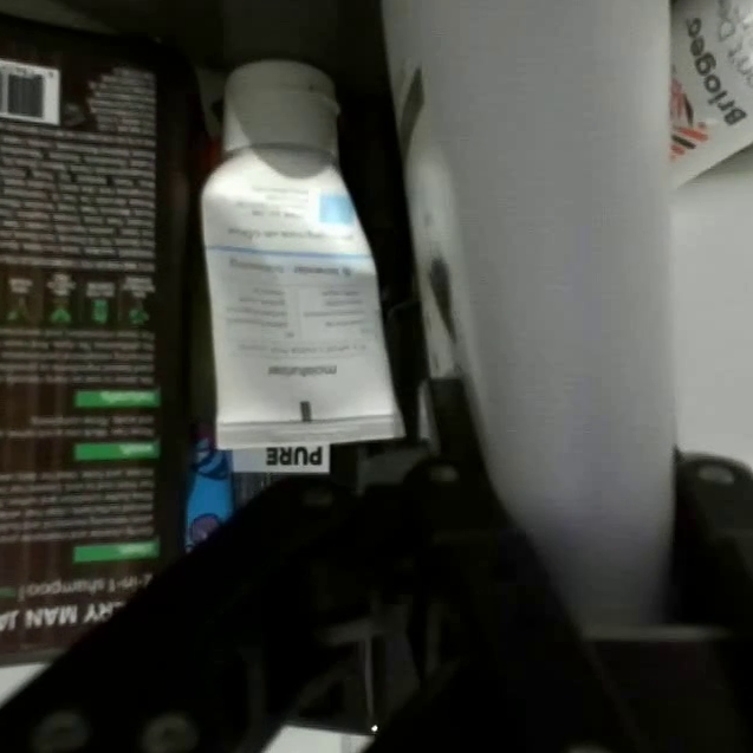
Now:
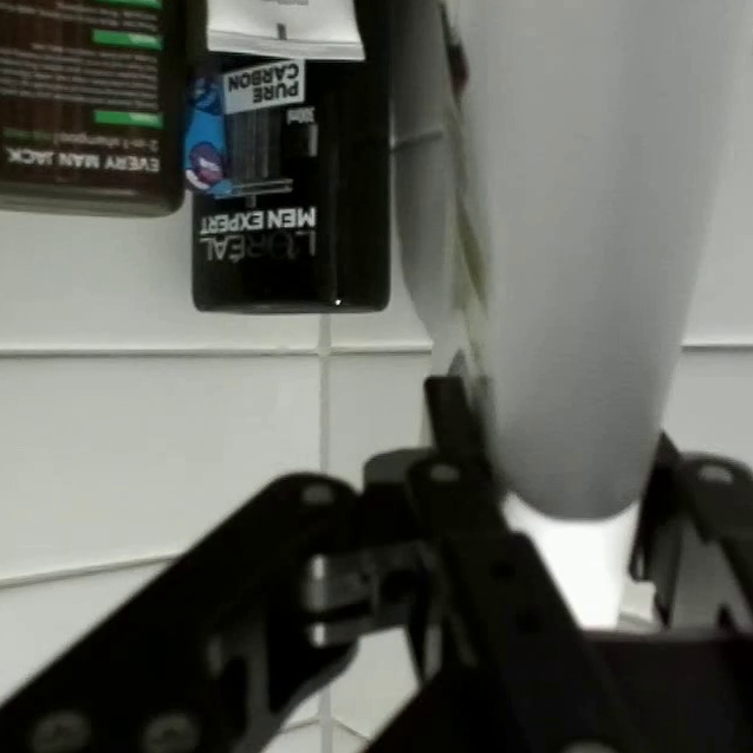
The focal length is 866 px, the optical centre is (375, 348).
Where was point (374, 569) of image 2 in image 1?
on the gripper
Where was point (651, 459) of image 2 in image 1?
on the gripper
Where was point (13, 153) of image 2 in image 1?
out of view
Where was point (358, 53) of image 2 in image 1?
[396, 428]
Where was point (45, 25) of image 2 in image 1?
[14, 448]
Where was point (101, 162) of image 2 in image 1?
[79, 614]
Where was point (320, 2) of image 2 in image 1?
[351, 369]
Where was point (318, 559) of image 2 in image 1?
on the gripper
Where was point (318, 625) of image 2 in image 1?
on the gripper
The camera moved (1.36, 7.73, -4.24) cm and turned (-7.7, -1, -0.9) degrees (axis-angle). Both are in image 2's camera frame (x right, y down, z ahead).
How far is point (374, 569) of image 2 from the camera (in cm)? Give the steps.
In image 1: it moves with the camera, so can't triangulate
Estimated depth ≈ 11.8 cm
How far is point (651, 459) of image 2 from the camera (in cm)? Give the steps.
In image 1: it moves with the camera, so can't triangulate
Estimated depth ≈ 13.6 cm
